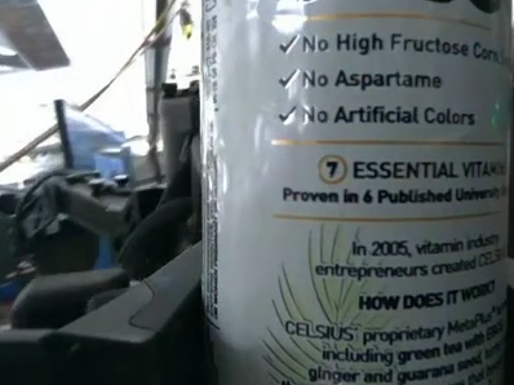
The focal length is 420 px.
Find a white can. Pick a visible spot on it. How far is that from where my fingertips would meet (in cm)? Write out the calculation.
Where the fingertips would meet: at (338, 247), depth ≈ 11.0 cm
White can: at (357, 23), depth ≈ 5.5 cm
Ahead = object depth - fingertip depth = 5.5 - 11.0 = -5.5 cm
Right of the fingertips ≈ -0.3 cm
Down from the fingertips ≈ -3.9 cm
Total distance = sqrt(ahead^2 + right^2 + down^2) = sqrt((-5.5)^2 + (-0.3)^2 + (-3.9)^2) = 6.7 cm
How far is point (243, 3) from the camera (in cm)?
5.9
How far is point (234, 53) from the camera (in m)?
0.060
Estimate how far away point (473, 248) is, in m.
0.060
